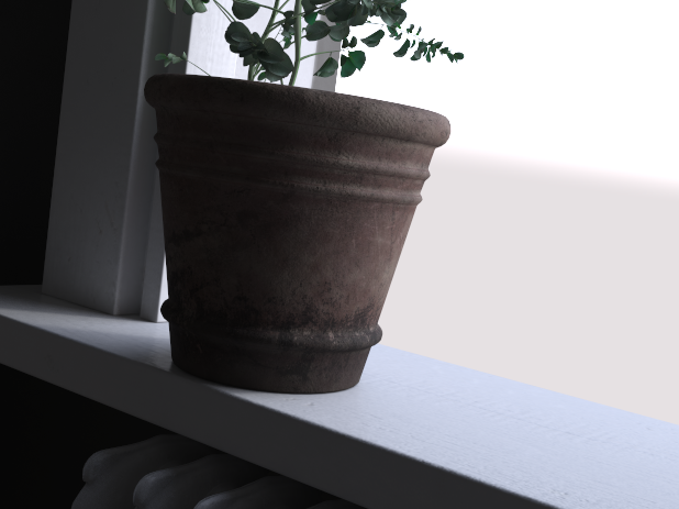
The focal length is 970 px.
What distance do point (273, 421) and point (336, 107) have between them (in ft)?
1.12

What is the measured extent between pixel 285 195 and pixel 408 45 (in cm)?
32

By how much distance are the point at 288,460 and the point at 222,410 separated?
0.11m

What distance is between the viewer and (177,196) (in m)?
1.12

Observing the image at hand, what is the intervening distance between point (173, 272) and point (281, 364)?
6.8 inches

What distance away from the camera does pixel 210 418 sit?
1107 mm

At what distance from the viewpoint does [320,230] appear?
3.51ft

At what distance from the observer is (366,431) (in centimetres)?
101

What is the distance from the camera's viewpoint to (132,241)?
1459 mm

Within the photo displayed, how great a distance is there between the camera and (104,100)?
1468 mm

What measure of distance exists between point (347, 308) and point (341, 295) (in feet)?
0.07

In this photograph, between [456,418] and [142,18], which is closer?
[456,418]

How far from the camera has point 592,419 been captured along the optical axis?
3.91 ft

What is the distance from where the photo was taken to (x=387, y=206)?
1106 mm

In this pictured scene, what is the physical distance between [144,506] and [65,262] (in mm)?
567

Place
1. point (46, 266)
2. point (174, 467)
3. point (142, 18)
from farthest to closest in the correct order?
point (46, 266) → point (142, 18) → point (174, 467)

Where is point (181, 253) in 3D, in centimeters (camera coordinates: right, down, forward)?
(-18, 0, 113)

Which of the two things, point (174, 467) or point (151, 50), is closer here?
point (174, 467)

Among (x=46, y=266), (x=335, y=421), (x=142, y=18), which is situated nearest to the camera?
(x=335, y=421)

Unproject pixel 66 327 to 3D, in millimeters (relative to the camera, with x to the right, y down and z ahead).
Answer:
(-369, 98, 1332)

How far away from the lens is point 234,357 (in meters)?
1.11

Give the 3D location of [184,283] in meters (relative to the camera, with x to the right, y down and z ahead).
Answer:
(-0.18, 0.03, 1.13)
